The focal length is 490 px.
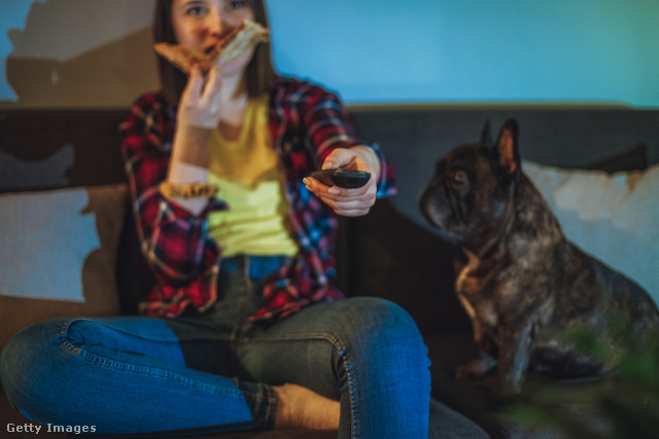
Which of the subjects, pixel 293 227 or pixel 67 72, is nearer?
pixel 293 227

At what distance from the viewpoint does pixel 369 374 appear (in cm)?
85

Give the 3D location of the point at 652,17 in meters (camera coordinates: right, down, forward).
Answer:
(1.22, -0.77, 1.87)

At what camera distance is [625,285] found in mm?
1184

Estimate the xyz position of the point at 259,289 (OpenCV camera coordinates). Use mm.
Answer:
(-169, 170, 1196)

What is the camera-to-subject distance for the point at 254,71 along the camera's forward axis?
1.36 meters

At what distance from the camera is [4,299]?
1136mm

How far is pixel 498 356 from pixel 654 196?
688 millimetres

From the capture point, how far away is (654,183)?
1.39 meters

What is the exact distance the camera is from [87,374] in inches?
32.8

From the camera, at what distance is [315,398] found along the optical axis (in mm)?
971

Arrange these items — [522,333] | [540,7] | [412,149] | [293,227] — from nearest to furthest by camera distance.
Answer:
[522,333] < [293,227] < [412,149] < [540,7]

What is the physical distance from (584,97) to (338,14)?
983 mm

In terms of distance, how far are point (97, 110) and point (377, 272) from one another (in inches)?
37.7

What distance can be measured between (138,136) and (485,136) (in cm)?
92

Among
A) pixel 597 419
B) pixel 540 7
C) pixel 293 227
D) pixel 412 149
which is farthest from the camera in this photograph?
pixel 540 7

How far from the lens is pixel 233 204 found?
1.29 metres

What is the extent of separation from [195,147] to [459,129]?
811 mm

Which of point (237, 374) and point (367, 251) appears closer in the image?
point (237, 374)

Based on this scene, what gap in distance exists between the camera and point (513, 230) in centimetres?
112

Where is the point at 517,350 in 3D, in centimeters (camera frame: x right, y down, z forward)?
(41, 28, 106)

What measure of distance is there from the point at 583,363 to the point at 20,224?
4.48 ft

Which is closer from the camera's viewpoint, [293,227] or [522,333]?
[522,333]
